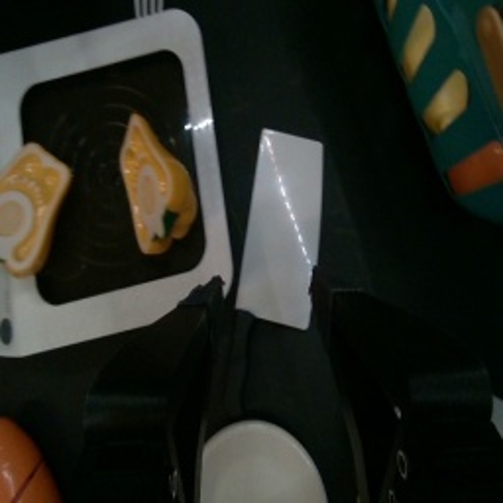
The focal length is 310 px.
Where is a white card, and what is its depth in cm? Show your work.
Location: (285, 226)
Edges: (249, 224), (319, 234)
Apparent size = sqrt((319 - 249)^2 + (234 - 224)^2) = 71 px
Actual size: about 4.7 cm
Distance from the camera = focal length * actual size / apparent size = 310 * 4.7 / 71 = 20.5 cm
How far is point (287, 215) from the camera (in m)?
0.209
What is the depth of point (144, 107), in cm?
20.9
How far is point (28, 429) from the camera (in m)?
0.195
